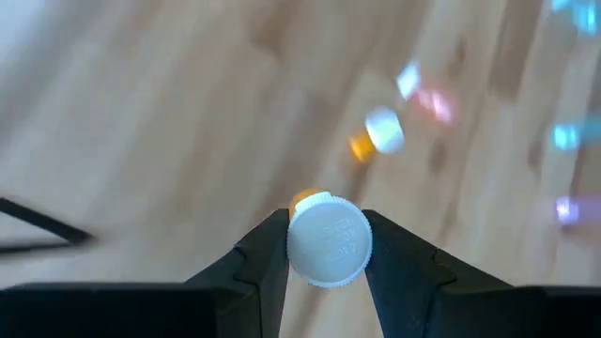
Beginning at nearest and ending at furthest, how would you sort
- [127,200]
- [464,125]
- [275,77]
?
[127,200]
[275,77]
[464,125]

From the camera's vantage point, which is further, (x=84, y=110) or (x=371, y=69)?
(x=371, y=69)

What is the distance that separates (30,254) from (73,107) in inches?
5.26

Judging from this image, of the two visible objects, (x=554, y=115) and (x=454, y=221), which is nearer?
(x=454, y=221)

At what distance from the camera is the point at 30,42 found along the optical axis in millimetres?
282

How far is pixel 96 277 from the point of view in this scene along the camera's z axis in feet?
0.85

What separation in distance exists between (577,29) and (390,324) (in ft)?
1.62

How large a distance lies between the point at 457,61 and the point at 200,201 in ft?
1.05

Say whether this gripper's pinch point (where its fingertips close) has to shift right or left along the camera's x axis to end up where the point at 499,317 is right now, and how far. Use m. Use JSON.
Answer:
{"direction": "right", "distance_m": 0.018}

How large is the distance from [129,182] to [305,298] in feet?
0.64

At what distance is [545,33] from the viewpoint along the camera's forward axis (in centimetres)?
37.2

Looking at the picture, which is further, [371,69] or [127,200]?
[371,69]

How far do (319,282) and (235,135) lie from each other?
0.742 feet

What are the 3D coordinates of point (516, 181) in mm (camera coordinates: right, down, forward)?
(237, 11, 333)

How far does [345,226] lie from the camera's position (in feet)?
0.31

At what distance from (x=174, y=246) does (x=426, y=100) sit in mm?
297

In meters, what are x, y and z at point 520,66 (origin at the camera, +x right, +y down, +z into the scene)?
(0.261, -0.126, 0.359)

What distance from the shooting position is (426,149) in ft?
1.06

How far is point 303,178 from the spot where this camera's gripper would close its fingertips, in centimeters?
19.1

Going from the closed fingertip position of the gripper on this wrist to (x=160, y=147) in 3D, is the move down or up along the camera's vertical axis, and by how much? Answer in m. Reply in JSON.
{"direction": "up", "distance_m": 0.041}

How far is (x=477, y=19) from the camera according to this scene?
36.1 centimetres

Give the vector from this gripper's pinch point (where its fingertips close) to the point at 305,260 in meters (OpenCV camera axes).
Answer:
(-0.009, 0.008, -0.017)

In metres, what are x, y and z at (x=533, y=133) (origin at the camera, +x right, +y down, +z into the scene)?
(0.266, -0.044, 0.346)

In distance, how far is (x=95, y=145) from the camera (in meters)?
0.28

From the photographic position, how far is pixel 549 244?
1.073 feet

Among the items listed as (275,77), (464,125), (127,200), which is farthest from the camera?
(464,125)

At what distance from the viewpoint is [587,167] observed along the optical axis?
13.76 inches
